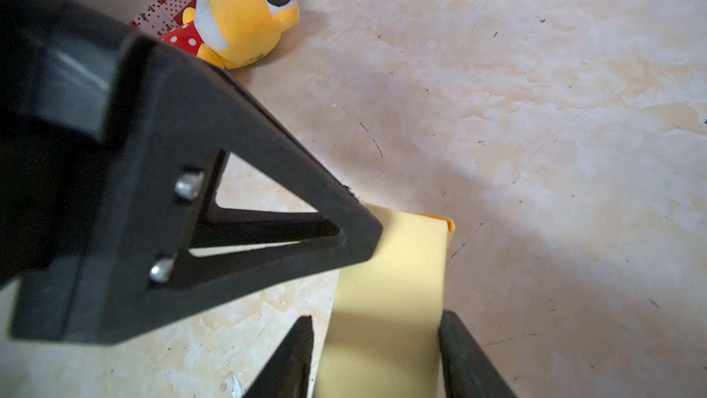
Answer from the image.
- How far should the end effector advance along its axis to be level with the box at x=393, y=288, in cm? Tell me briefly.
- Approximately 1.1 cm.
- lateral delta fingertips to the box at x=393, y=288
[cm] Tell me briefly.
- Roughly 0.9 cm right for the box at x=393, y=288.
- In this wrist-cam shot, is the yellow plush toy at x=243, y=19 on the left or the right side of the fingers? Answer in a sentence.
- The answer is left.
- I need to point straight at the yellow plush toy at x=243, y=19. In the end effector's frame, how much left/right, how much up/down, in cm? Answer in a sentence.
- It's 13.4 cm left and 10.4 cm up in the gripper's frame.
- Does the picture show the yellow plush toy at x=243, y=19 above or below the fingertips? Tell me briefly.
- In the picture, the yellow plush toy at x=243, y=19 is above the fingertips.
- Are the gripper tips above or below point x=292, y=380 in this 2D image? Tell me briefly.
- In the 2D image, the gripper tips are above point x=292, y=380.
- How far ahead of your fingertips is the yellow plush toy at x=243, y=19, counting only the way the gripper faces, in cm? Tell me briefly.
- About 26.4 cm along the axis.
